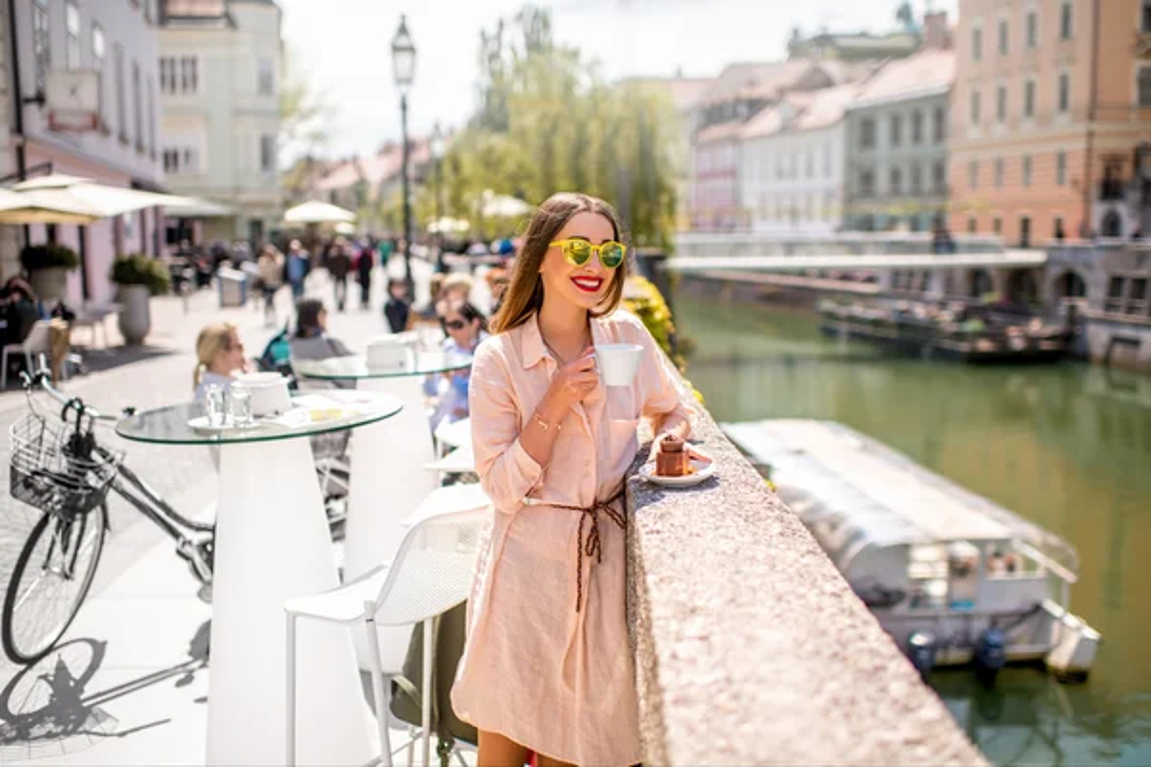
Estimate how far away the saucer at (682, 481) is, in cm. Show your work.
Endpoints: (639, 476), (716, 471)
Real span ≈ 16.8 cm
Apparent span = √((716 − 639)² + (476 − 471)²) = 77 px
Focal length ≈ 1290 px
Distance = focal length × real span ÷ apparent span = 1290 × 16.8 ÷ 77 = 281.5 cm
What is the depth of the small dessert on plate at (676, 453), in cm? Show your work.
Endpoints: (672, 434), (672, 477)
Real span ≈ 9.2 cm
Apparent span = 477 − 434 = 43 px
Distance = focal length × real span ÷ apparent span = 1290 × 9.2 ÷ 43 = 276.0 cm
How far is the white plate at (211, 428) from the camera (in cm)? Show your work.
Endpoints: (187, 424), (262, 424)
Real span ≈ 23.5 cm
Apparent span = 262 − 187 = 75 px
Distance = focal length × real span ÷ apparent span = 1290 × 23.5 ÷ 75 = 404.2 cm
